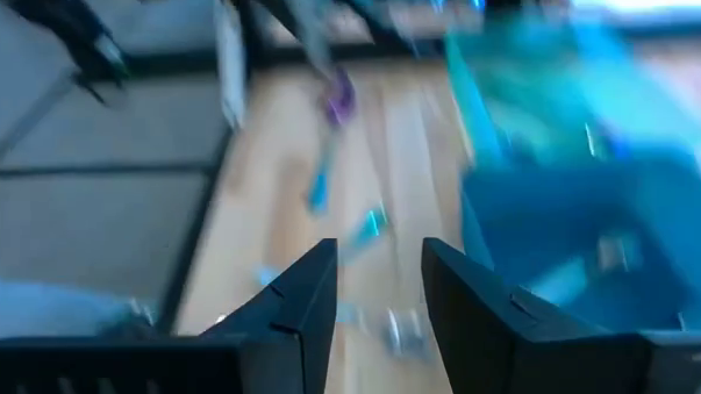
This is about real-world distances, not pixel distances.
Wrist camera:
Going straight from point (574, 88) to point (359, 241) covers 34.5 cm.
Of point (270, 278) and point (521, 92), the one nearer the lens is point (270, 278).
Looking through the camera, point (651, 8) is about 55.9 cm away.
